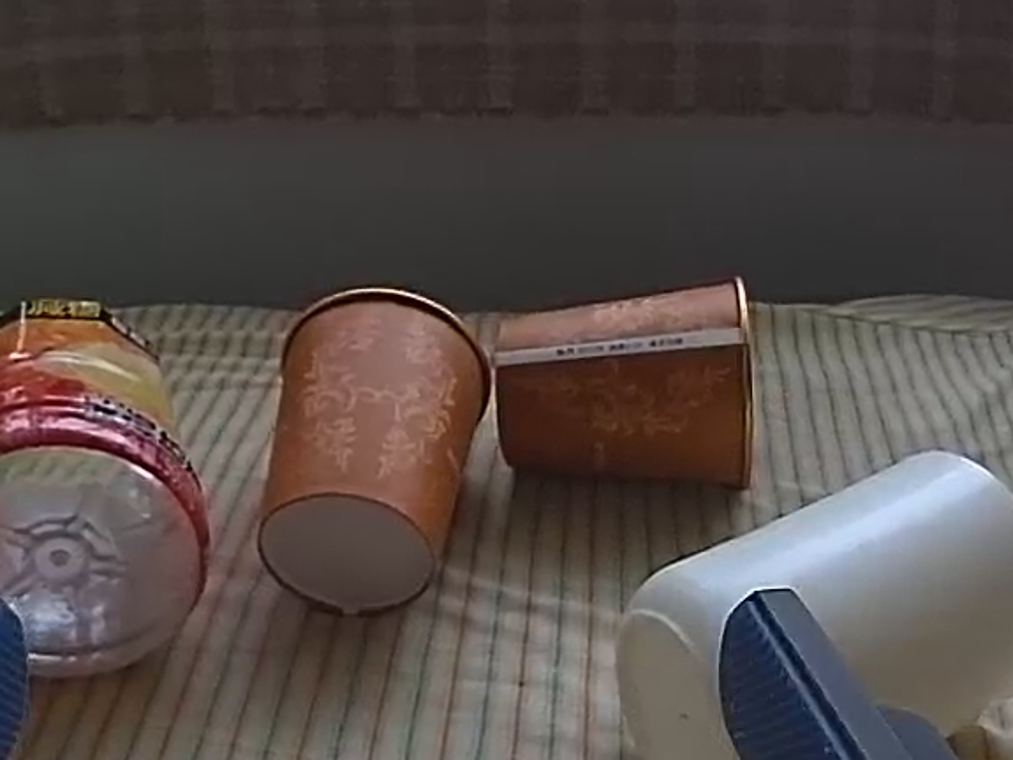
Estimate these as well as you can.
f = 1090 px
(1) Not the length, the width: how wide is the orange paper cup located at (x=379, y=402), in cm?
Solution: about 5.7 centimeters
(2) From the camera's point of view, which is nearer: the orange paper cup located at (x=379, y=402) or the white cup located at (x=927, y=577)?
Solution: the white cup
